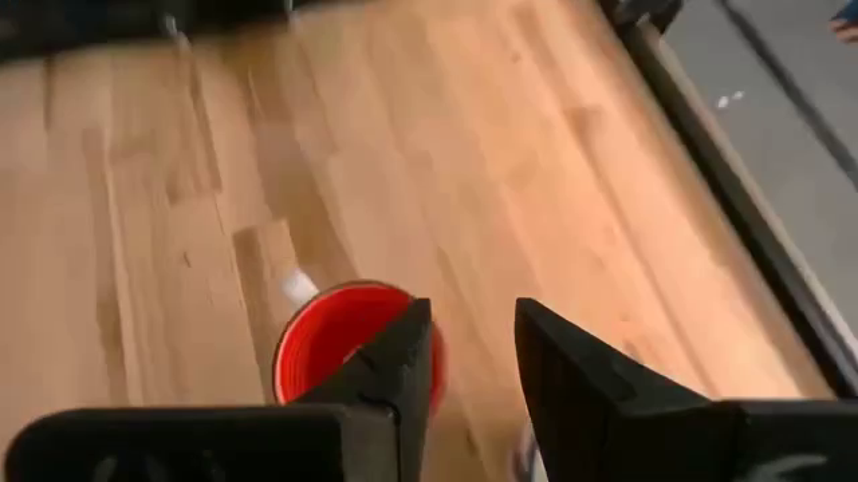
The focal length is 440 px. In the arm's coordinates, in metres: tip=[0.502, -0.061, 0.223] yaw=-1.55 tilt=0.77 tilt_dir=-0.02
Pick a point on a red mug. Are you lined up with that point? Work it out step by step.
Red mug: pixel (350, 312)
Spot straight below the gripper: (439, 390)
Offset right in the picture ≈ -0.053 m
Offset up in the picture ≈ 0.032 m
Picture right, in the arm's axes = (cos(yaw), sin(yaw)) = (cos(-1.55), sin(-1.55)) = (0.021, -1.000)
Picture up, in the arm's axes = (-sin(yaw), cos(yaw)) = (1.000, 0.021)
Move = offset right × picture right + offset up × picture up = -0.053 × (0.021, -1.000) + 0.032 × (1.000, 0.021) = (0.031, 0.054) m
New position = tip + move = (0.502, -0.061) + (0.031, 0.054) = (0.533, -0.007) m
Distance to move = √(0.031² + 0.054²) = 0.062 m
Lined up (within 0.02 m)? 0.062 ≥ 0.02, so no
